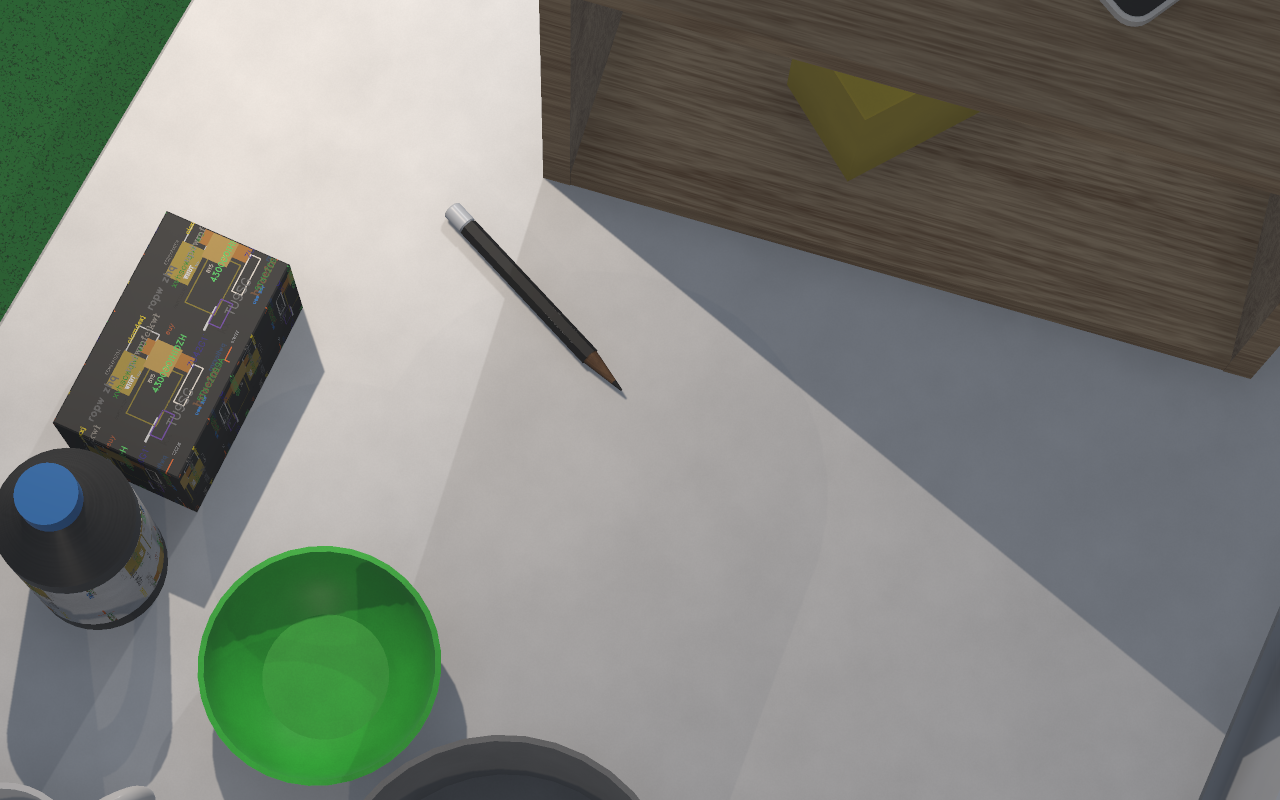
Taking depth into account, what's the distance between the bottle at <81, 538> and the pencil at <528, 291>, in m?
0.29 meters

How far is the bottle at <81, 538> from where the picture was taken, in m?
1.21 meters

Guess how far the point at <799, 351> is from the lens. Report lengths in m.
1.37 meters

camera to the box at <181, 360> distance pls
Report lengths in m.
1.29 meters

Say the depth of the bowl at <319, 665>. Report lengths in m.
1.31 meters

